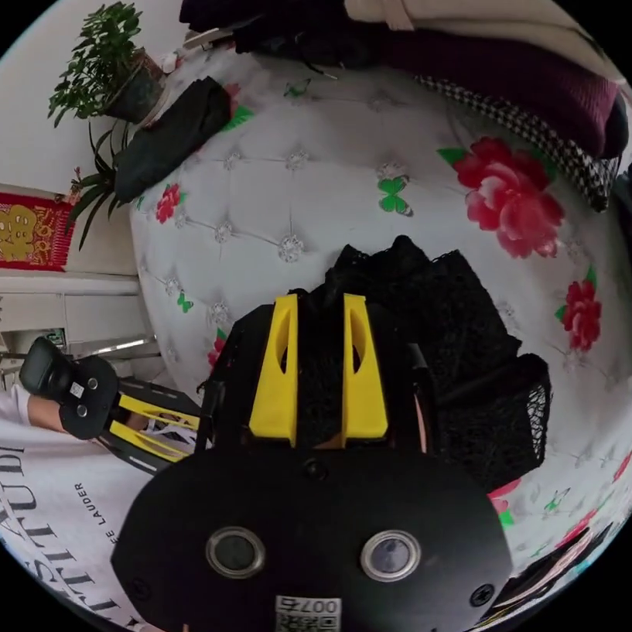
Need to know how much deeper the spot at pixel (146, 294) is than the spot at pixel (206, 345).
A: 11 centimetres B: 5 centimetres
B
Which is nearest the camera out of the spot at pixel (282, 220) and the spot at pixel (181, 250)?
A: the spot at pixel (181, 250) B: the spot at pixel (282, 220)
B
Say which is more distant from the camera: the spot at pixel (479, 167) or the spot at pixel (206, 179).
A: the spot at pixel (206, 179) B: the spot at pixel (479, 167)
A
